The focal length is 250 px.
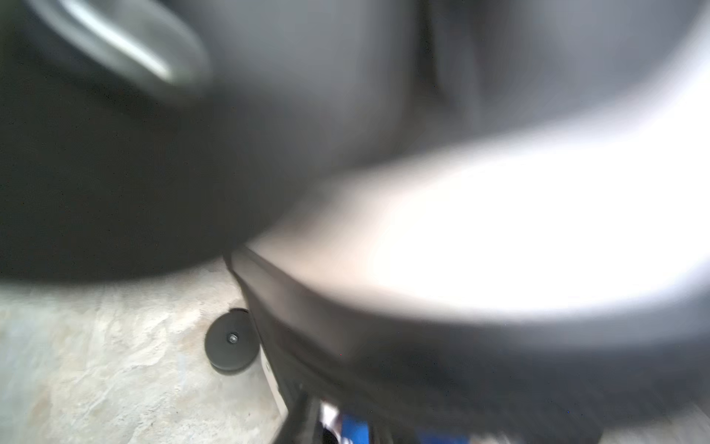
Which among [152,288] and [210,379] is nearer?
[210,379]

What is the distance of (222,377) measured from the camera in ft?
0.931

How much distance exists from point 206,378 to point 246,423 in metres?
0.064

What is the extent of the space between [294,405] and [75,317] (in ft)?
1.213

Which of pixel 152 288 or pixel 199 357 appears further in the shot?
pixel 152 288

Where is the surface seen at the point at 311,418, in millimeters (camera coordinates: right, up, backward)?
(-9, -48, -70)

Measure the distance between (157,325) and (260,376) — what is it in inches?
5.52

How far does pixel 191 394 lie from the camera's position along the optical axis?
0.875 ft

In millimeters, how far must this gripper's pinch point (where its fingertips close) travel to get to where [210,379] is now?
258

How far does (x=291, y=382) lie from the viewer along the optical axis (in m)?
0.081

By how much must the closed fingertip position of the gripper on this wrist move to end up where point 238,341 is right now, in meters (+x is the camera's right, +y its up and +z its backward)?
(-0.130, -0.072, -0.216)

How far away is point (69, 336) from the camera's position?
10.80 inches

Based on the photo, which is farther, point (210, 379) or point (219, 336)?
point (219, 336)

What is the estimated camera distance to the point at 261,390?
285 mm

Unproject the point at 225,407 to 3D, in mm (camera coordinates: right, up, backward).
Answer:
(-127, -172, -266)

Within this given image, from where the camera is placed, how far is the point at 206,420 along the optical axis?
0.255m

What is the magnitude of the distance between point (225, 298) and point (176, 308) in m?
0.058

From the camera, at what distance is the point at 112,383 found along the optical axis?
0.257 meters

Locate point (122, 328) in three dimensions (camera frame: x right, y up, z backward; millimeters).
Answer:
(-260, -102, -292)

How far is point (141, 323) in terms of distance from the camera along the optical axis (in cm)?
30.0

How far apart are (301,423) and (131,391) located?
0.300m

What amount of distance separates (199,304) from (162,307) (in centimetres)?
4.3

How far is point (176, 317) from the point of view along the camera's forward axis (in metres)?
0.314
